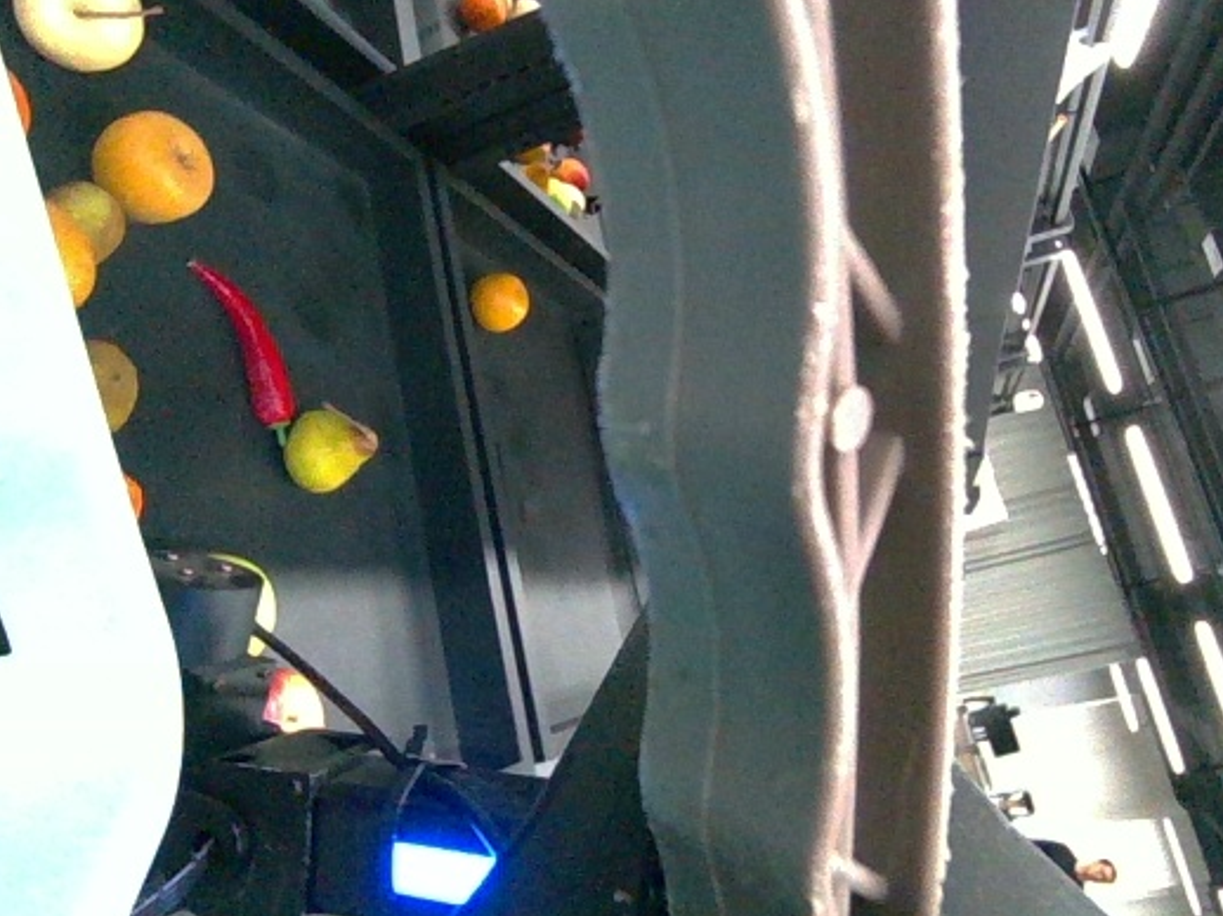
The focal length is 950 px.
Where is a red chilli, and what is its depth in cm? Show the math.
Position in the image: (246, 338)
Edges: (219, 273), (285, 422)
Apparent span = sqrt((285 - 219)^2 + (422 - 273)^2) = 163 px
Actual span ≈ 12.5 cm
Distance from the camera = focal length * actual span / apparent span = 950 * 12.5 / 163 = 72.9 cm
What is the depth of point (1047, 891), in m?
0.06
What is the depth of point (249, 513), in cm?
70.6
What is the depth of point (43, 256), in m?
0.19
